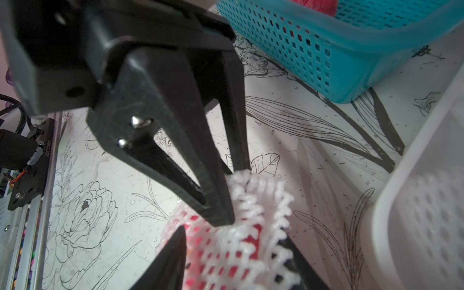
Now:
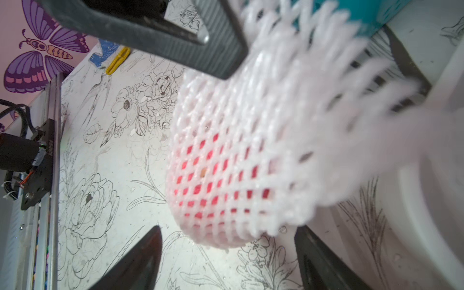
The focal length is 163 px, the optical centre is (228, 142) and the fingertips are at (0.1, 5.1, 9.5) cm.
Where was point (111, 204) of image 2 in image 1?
[108, 214]
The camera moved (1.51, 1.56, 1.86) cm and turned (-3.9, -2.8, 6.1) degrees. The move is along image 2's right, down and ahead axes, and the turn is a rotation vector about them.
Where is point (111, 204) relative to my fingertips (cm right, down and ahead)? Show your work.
Match in image 1: (108, 214)
Lens distortion: small
With the camera's turn undone = (108, 214) rotated by (3.9, 2.8, -6.1) degrees = (130, 210)
Shift in x = 130 - 111 = 19 px
Pixels from centre = 130 - 228 = -98 px
Depth = (focal length × move right - pixels from centre × move ahead) / shift = (163 × 1.51 - (-98) × 1.86) / 19 = (246.13 - (-182.28)) / 19 = 428.41 / 19 = 22.5 cm
Right of the camera ≈ -16.2 cm
Down from the camera ≈ 7.9 cm
Offset = (right, down, depth) - fingertips = (-16.2, 7.9, 22.5) - (0.1, 5.1, 9.5) = (-16.3, 2.8, 13.0) cm
Between the fingers? no
